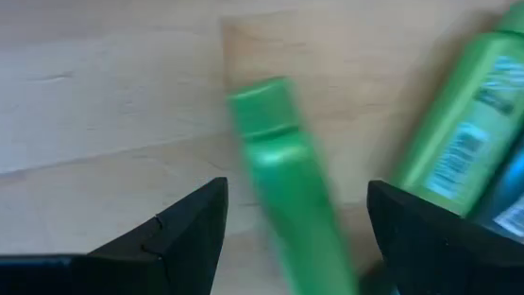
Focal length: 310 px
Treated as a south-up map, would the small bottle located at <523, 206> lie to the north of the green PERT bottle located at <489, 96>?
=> yes
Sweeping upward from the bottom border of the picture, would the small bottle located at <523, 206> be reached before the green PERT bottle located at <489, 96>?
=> yes
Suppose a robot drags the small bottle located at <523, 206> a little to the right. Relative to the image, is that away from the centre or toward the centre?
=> away from the centre
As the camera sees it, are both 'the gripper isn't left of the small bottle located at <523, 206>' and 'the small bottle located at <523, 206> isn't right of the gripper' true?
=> no
